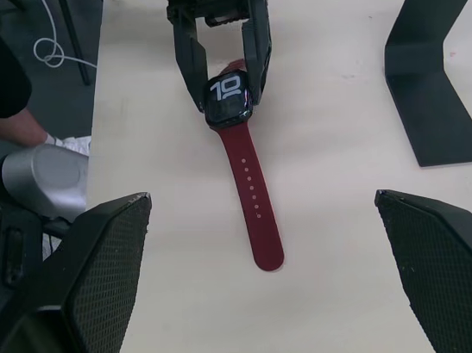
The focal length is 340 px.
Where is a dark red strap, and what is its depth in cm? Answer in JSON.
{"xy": [268, 255], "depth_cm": 22.6}
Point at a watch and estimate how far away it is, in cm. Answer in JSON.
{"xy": [228, 102], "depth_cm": 22.2}
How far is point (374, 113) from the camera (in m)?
0.289
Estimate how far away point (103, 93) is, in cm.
31.9
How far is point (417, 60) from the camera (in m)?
0.302
